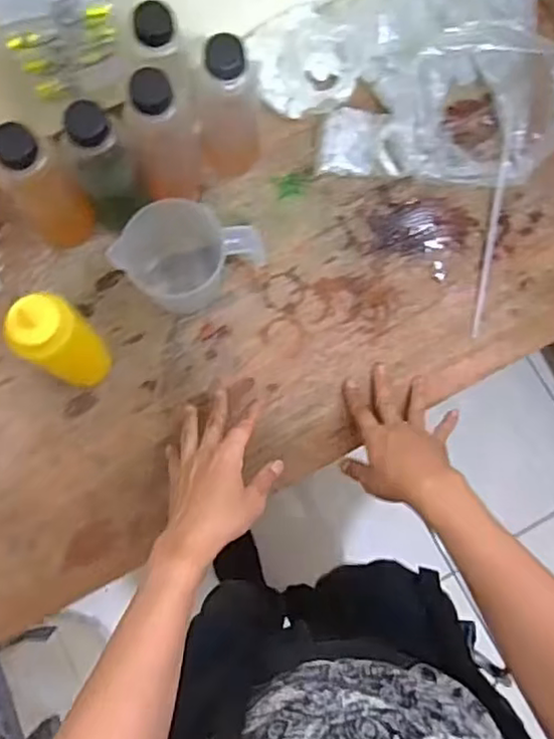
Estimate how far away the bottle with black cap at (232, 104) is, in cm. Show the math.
Edges: (220, 33), (235, 176)
Real size ~ 15.1 cm
Apparent size = sqrt((235 - 220)**2 + (176 - 33)**2) = 144 px
Focal length ~ 650 px
Distance from the camera = focal length * real size / apparent size = 650 * 15.1 / 144 = 68.2 cm
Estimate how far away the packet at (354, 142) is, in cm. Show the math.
Edges: (350, 107), (350, 176)
Real size ~ 8.1 cm
Apparent size = 176 - 107 = 69 px
Distance from the camera = focal length * real size / apparent size = 650 * 8.1 / 69 = 76.3 cm
